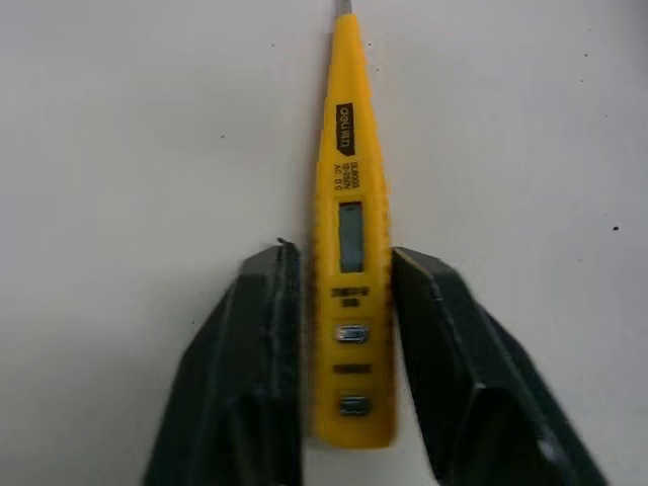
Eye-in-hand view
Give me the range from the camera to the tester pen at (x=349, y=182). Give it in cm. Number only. 10.0
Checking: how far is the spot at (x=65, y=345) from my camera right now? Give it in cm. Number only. 9.1
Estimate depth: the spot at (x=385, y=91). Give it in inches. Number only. 4.4
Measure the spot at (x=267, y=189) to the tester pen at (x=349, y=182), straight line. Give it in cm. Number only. 2.1
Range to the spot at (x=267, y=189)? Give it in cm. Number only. 10.2
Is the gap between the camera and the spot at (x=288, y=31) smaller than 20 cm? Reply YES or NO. YES.
